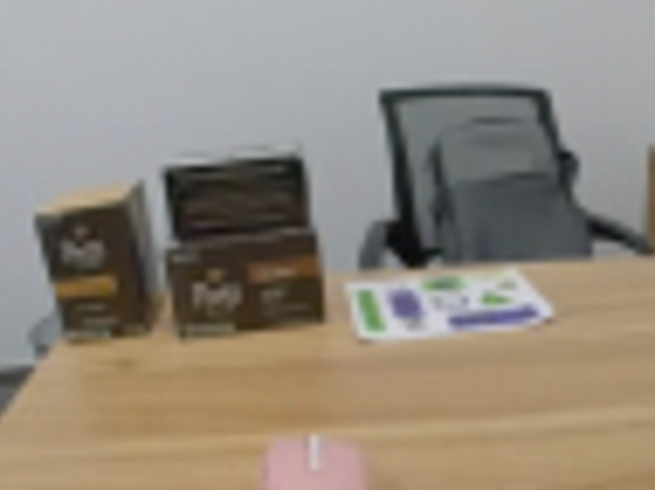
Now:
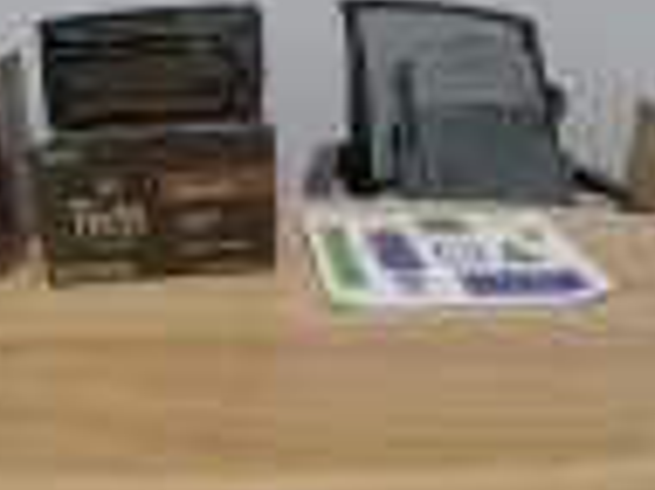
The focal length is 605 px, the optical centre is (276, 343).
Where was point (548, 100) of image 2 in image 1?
[562, 163]
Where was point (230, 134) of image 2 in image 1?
[290, 237]
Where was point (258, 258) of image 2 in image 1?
[313, 315]
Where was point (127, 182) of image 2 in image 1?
[228, 271]
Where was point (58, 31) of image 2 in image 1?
[177, 175]
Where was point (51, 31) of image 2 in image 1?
[172, 175]
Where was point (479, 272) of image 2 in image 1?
[461, 314]
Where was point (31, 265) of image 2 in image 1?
[164, 325]
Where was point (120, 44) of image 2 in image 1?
[217, 185]
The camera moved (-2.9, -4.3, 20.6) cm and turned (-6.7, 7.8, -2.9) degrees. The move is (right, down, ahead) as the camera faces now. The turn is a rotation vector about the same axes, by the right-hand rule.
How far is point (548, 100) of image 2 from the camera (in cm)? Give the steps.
Match in image 1: (562, 163)
Lens distortion: too large to triangulate
Depth ≈ 99.7 cm
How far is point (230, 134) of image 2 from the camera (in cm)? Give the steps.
Match in image 1: (290, 237)
Lens distortion: too large to triangulate
Depth ≈ 33.4 cm
